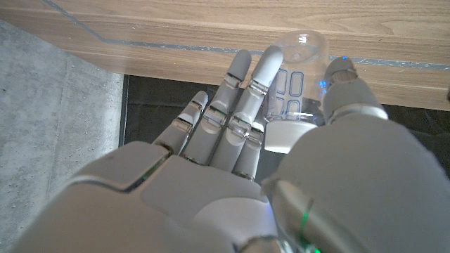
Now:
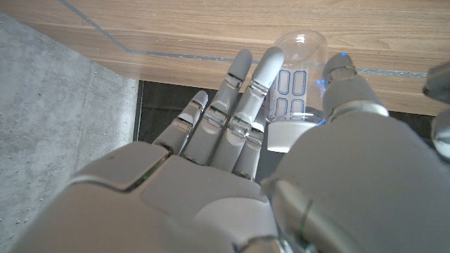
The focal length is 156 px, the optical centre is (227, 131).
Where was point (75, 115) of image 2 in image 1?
[50, 113]
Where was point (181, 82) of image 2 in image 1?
[168, 76]
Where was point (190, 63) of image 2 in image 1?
[174, 54]
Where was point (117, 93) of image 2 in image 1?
[99, 89]
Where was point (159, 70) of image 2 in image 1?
[143, 63]
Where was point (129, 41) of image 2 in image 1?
[102, 28]
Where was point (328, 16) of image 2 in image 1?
out of view
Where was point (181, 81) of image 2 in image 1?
[168, 75]
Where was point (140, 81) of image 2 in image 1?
[126, 76]
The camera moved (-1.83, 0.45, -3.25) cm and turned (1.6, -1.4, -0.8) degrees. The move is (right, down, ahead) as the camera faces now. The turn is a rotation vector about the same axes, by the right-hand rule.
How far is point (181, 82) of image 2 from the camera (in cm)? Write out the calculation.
In image 1: (168, 76)
Lens distortion: small
Without the rotation = (168, 76) rotated by (-1.6, 1.4, 0.8) degrees = (174, 81)
Shift in x = 174 - 181 = -7 px, too small to triangulate
Depth by eye ≈ 64.8 cm
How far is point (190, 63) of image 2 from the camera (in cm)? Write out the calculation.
In image 1: (174, 54)
Lens distortion: small, but non-square pixels can throw off triangulation
Depth by eye ≈ 45.5 cm
